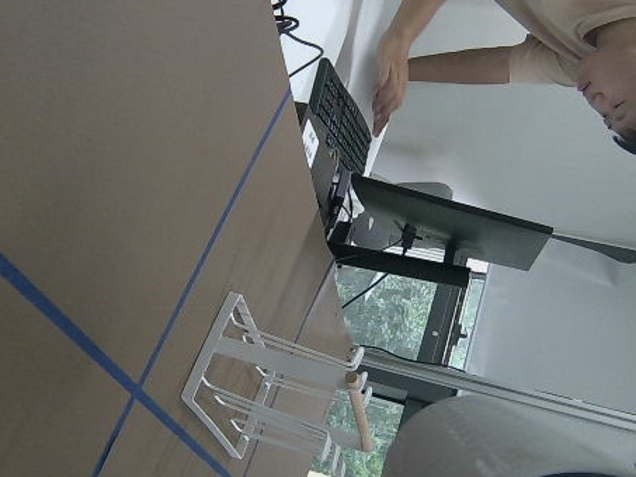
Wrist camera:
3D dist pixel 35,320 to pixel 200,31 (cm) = 27.9
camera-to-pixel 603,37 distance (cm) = 127.6
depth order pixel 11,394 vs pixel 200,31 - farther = pixel 200,31
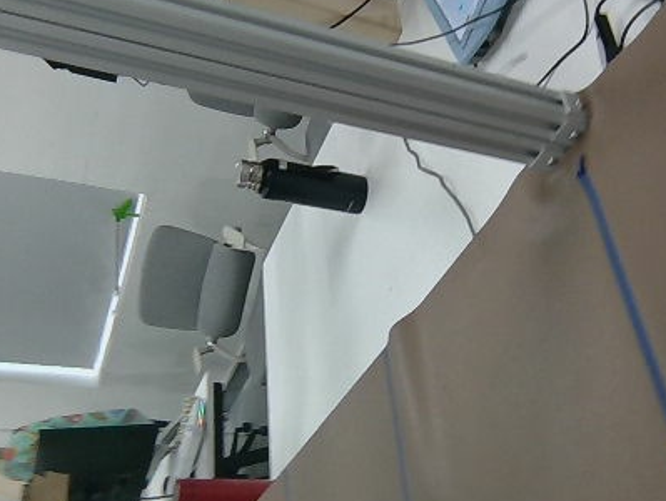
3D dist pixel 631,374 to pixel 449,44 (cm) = 66.1
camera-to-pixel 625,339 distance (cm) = 55.7
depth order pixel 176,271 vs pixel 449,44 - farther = pixel 176,271
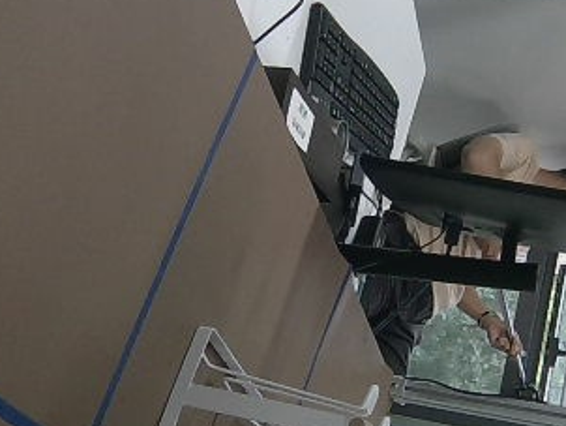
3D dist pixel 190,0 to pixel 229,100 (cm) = 10.9
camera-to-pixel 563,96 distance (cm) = 257.9
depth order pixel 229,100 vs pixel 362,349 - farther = pixel 362,349
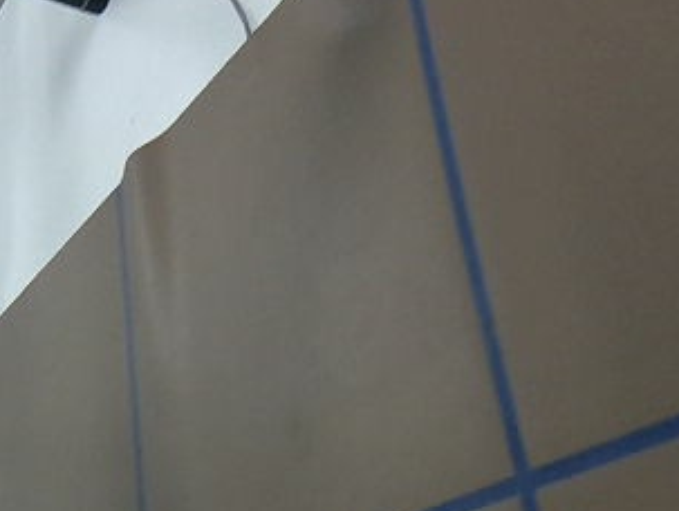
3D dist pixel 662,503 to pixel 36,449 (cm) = 73.4
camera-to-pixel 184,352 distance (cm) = 80.2
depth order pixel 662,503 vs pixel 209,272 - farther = pixel 209,272
